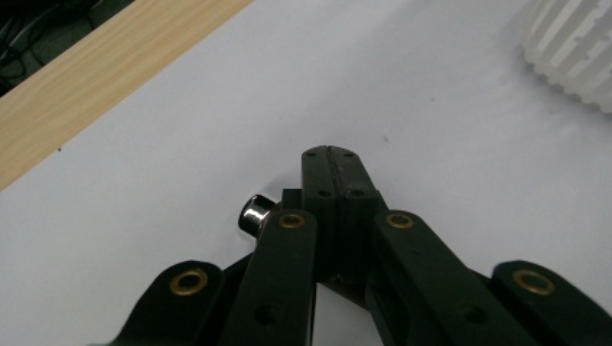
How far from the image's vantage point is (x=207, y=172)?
137 mm

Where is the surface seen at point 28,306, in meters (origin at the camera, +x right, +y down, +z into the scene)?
(-0.114, 0.055, 0.128)

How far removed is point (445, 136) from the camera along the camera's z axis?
0.123m

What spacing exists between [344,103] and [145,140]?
0.096 metres

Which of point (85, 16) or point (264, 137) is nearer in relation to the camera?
point (264, 137)

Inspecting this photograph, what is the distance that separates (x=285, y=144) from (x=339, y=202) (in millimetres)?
59

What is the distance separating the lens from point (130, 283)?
12.4 cm

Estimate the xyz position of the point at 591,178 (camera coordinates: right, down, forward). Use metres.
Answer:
(0.100, 0.002, 0.108)

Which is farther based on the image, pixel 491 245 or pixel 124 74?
pixel 124 74

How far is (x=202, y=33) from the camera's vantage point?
196 mm

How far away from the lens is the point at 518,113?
0.121 m

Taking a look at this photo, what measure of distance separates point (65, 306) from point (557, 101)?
0.211 metres

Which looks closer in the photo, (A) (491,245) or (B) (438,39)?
(A) (491,245)

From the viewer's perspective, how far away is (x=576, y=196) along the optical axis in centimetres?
10.6

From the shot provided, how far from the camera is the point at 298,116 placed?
0.139m

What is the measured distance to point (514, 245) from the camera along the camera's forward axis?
4.11 inches

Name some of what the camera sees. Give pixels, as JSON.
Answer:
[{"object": "shiny metal stud", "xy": [254, 214]}]

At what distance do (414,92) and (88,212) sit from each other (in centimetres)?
15.4
